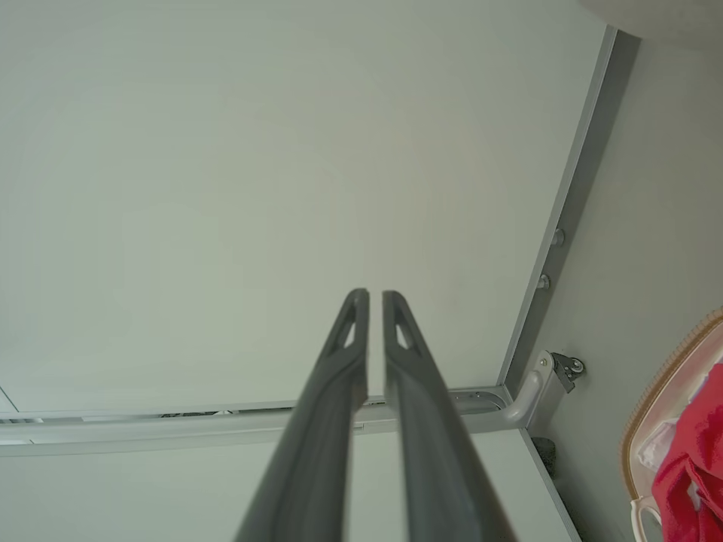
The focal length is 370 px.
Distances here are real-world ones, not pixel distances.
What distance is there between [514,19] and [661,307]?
1.530 ft

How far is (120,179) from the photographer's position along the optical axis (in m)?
0.56

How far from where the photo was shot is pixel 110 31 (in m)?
0.47

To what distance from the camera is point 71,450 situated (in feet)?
2.28

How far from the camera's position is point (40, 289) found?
0.63 meters

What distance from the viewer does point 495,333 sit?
0.82 meters

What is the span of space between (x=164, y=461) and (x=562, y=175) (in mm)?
900

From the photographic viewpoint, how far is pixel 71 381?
74.6 cm

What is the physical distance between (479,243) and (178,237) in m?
0.54

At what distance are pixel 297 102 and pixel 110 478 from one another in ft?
2.41

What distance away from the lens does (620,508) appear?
61.7cm

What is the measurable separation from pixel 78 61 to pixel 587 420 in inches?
40.24

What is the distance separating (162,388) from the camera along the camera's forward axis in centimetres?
79.0

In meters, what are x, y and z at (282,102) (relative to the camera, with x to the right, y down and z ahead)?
(-0.117, -0.249, 0.542)

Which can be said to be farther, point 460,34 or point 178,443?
point 178,443

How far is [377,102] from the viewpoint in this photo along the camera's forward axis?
0.55 metres

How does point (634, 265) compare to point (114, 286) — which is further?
point (114, 286)

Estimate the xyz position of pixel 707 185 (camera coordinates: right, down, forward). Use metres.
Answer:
(0.443, -0.109, 0.453)

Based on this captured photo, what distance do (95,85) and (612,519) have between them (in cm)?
108.7

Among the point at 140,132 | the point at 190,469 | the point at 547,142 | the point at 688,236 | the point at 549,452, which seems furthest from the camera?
the point at 549,452

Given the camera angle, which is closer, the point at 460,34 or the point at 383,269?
the point at 460,34

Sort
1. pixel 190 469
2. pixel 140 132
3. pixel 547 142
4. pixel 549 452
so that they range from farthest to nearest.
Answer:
pixel 549 452, pixel 190 469, pixel 547 142, pixel 140 132

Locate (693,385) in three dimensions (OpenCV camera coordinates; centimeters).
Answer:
(34.3, 11.8, 36.7)
